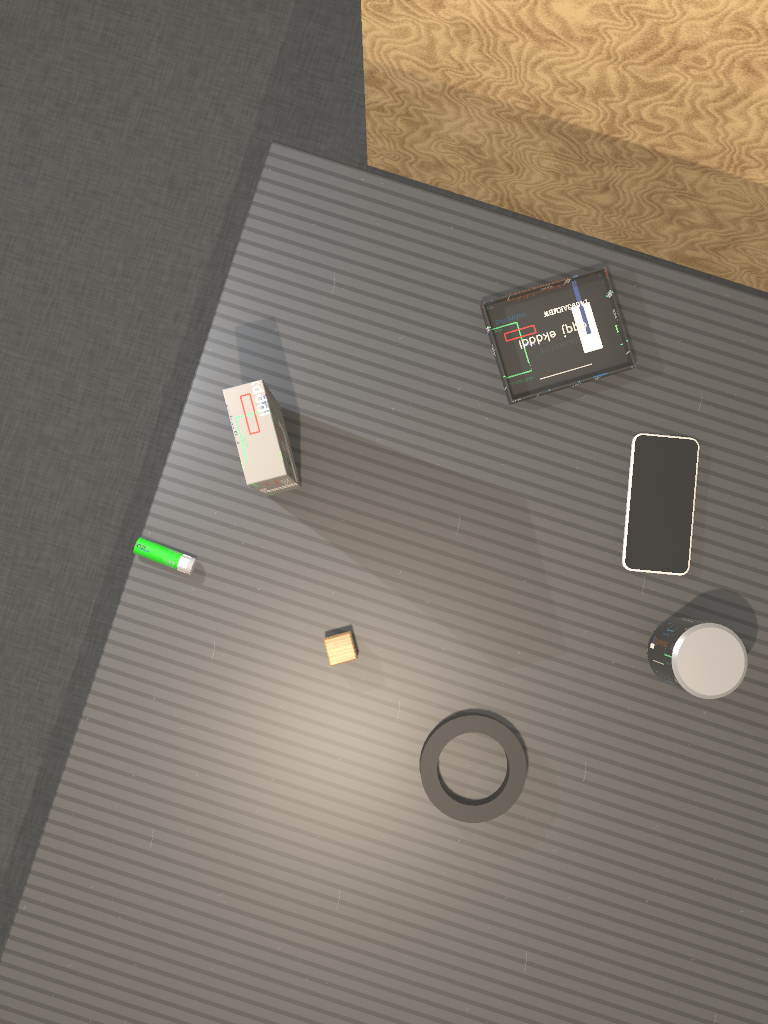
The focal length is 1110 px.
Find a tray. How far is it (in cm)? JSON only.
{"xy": [557, 335], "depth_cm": 120.1}
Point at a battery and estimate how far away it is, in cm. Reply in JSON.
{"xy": [165, 556], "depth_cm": 117.5}
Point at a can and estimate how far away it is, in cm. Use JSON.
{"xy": [697, 657], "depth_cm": 107.9}
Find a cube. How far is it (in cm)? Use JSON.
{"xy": [340, 648], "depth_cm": 116.0}
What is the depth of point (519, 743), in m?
1.161
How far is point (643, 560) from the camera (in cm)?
118.5
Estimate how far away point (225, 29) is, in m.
2.180
